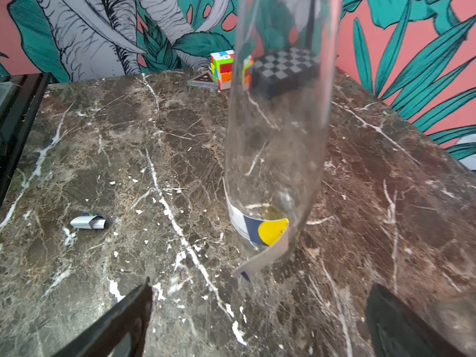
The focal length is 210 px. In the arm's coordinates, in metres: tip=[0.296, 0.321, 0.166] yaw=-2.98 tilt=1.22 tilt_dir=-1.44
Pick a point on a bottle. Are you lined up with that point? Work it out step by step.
Bottle: pixel (289, 13)
Spot straight below the gripper: (245, 344)
Gap right in the image ≈ 0.003 m
Gap up in the image ≈ 0.065 m
Image right, in the arm's axes = (cos(yaw), sin(yaw)) = (cos(-2.98), sin(-2.98)) = (-0.987, -0.161)
Image up, in the arm's axes = (-sin(yaw), cos(yaw)) = (0.161, -0.987)
Move = gap right · image right + gap up · image up = 0.003 · (-0.987, -0.161) + 0.065 · (0.161, -0.987) = (0.008, -0.065) m
New position = tip + move = (0.296, 0.321) + (0.008, -0.065) = (0.304, 0.256) m
Distance to move = √(0.008² + (-0.065)²) = 0.065 m
Lined up (within 0.02 m)? 0.065 ≥ 0.02, so no
